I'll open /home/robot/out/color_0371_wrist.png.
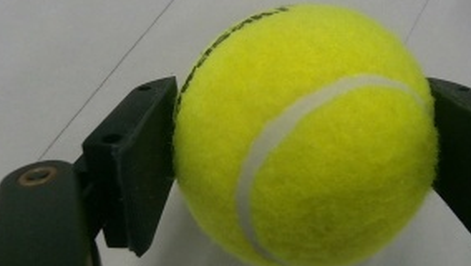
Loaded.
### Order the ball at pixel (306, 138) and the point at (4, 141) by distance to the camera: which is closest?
The ball at pixel (306, 138).

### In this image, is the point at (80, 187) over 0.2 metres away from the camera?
No.

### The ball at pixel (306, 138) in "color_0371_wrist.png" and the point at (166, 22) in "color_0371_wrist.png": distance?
0.098 metres.

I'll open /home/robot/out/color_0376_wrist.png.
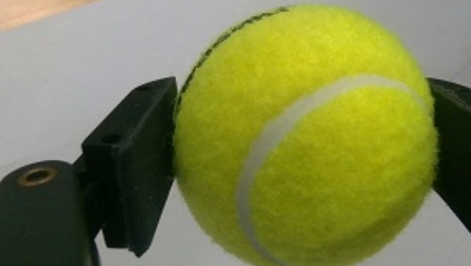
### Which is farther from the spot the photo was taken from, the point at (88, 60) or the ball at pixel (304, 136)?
The point at (88, 60).

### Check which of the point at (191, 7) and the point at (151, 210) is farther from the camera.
The point at (191, 7).

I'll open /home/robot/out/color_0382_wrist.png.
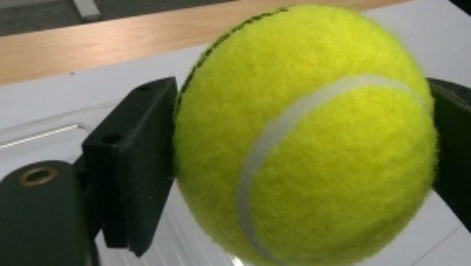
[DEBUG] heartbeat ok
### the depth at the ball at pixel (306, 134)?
0.072 metres.

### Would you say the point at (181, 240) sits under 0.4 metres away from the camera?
Yes.

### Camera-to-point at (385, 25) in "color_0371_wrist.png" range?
0.157 metres.

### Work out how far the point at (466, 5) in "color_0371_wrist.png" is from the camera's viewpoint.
0.164 metres.

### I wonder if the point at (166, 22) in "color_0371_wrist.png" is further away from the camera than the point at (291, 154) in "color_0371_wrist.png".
Yes.

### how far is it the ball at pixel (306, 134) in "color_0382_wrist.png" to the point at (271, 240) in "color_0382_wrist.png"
0.027 metres.

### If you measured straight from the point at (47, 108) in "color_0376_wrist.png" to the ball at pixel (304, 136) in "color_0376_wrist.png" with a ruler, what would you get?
0.268 metres.

